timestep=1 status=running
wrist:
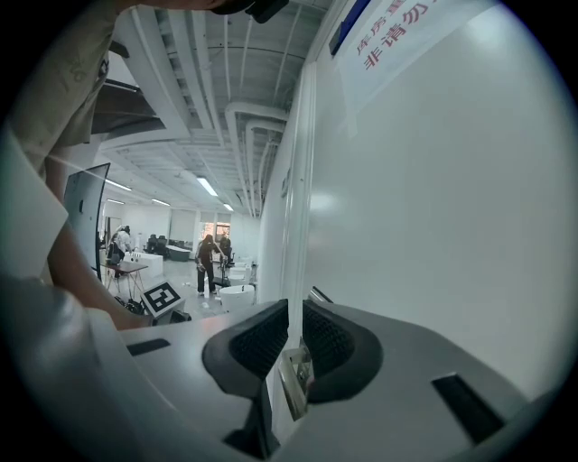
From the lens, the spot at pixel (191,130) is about 1.138 m away.
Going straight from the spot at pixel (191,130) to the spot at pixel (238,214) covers 2.878 m.
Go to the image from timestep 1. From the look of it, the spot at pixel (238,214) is 3.918 m from the camera.
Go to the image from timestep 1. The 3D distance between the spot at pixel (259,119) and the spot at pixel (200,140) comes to 0.929 m.
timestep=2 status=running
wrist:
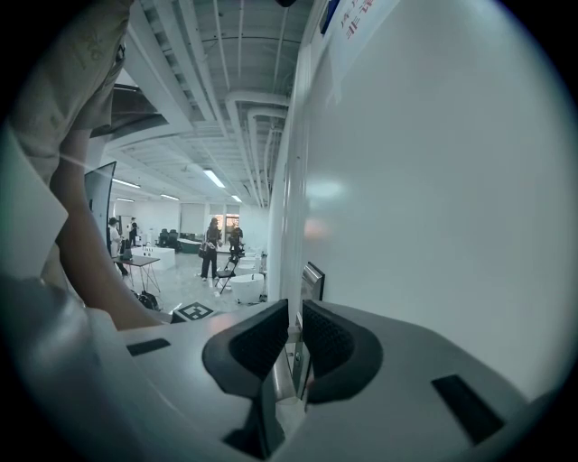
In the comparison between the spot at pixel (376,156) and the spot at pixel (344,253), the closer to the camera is the spot at pixel (376,156).
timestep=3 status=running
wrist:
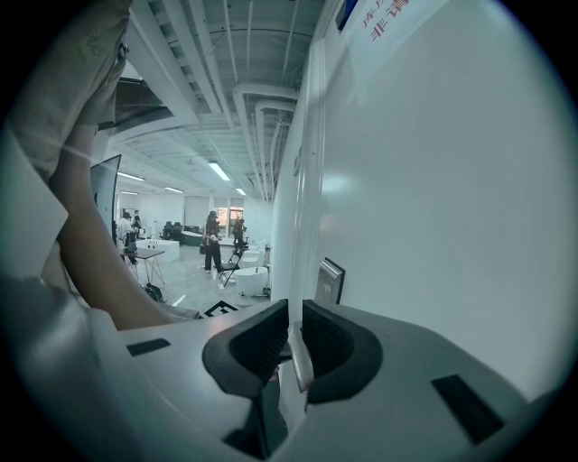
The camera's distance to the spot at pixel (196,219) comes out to 3.761 m.
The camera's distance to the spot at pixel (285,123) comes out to 1.136 m.
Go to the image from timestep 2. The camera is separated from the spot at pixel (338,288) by 0.145 m.
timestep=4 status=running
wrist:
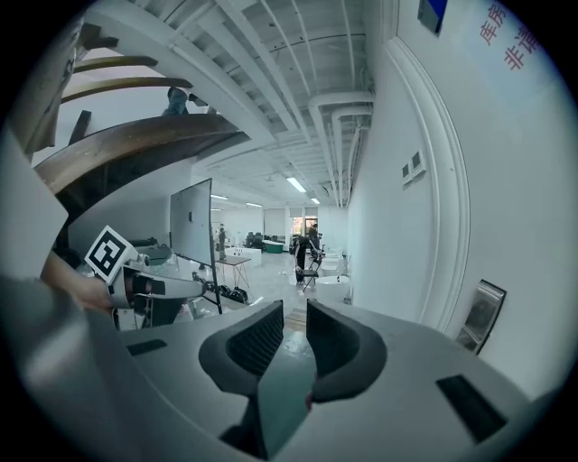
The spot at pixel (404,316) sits 0.439 m from the camera.
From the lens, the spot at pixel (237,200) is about 3.915 m away.
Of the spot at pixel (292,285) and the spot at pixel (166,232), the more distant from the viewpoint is the spot at pixel (292,285).
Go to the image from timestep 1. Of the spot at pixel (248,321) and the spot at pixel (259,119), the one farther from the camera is the spot at pixel (259,119).
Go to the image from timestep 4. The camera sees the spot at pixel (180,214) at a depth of 1.522 m.
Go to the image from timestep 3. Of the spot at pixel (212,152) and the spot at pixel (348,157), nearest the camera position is the spot at pixel (348,157).
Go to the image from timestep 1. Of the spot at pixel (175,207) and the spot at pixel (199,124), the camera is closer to the spot at pixel (199,124).
